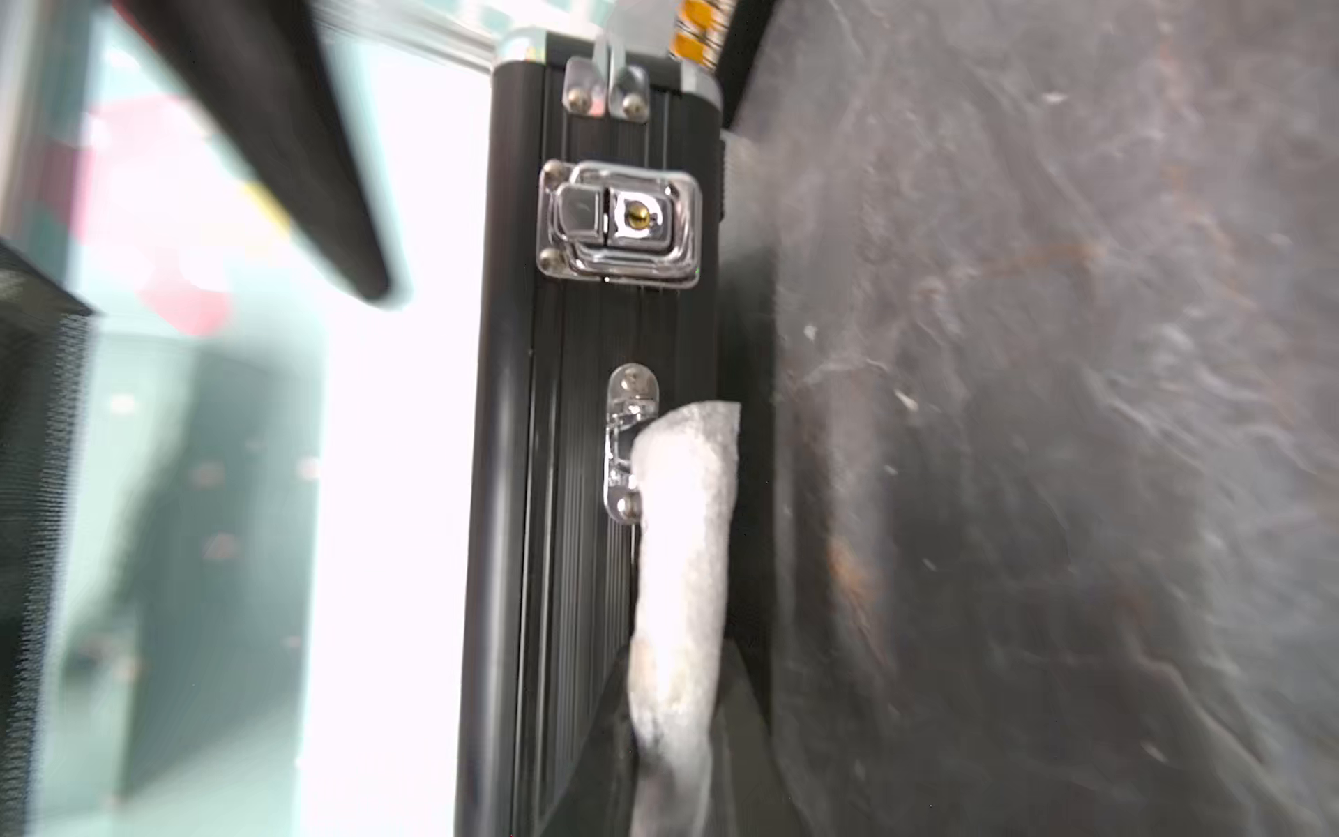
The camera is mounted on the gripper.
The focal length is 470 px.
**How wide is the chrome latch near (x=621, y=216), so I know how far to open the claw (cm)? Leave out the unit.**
2.7

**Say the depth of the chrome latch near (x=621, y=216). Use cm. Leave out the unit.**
11.2

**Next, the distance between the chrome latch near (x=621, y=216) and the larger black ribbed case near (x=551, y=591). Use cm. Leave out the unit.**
8.3

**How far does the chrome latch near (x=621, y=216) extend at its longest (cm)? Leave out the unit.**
4.0

